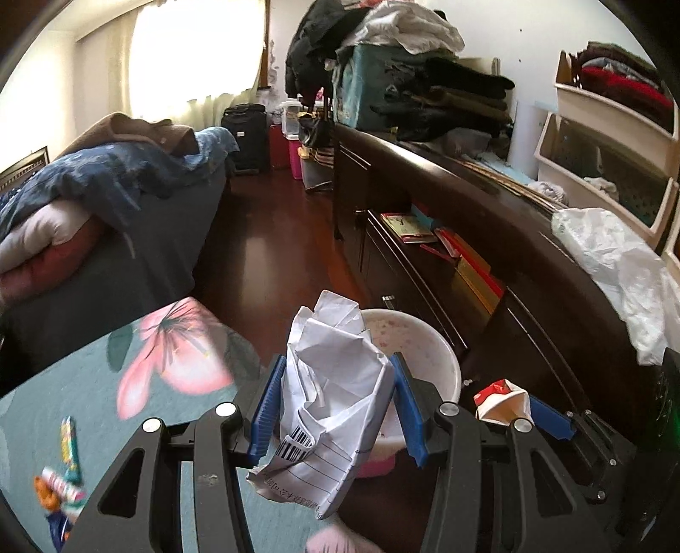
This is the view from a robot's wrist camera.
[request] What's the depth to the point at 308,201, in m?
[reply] 1.853 m.
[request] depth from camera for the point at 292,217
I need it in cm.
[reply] 164.4 cm.
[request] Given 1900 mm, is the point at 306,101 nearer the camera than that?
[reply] Yes.
